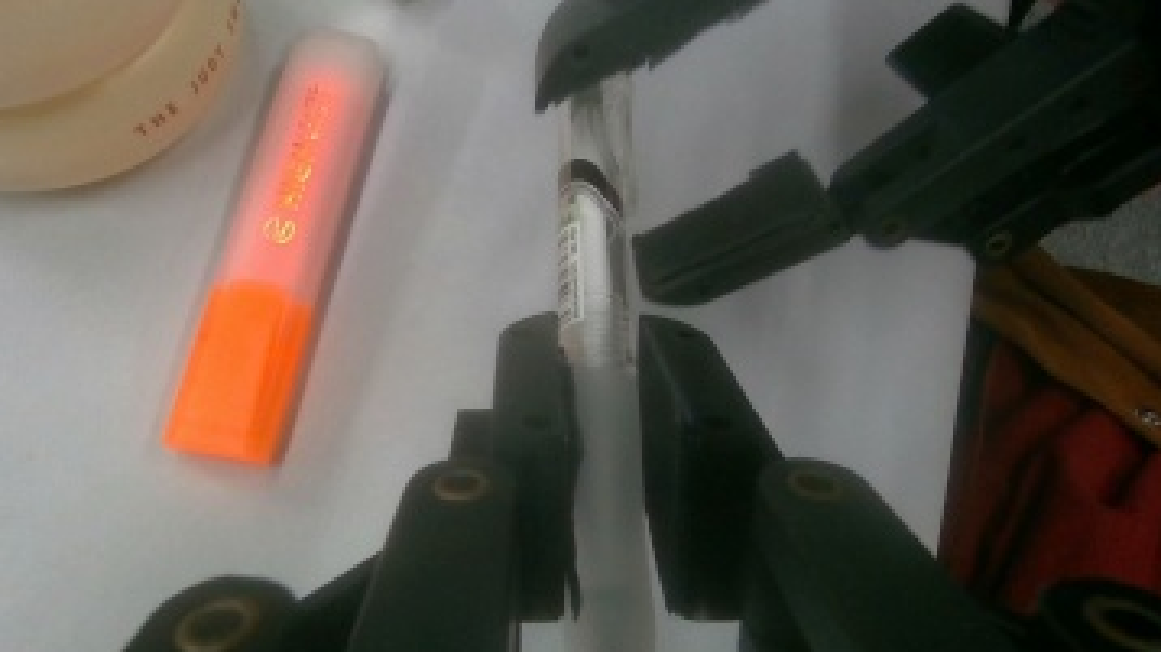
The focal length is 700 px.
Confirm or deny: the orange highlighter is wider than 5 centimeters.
no

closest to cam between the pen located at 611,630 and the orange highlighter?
the pen

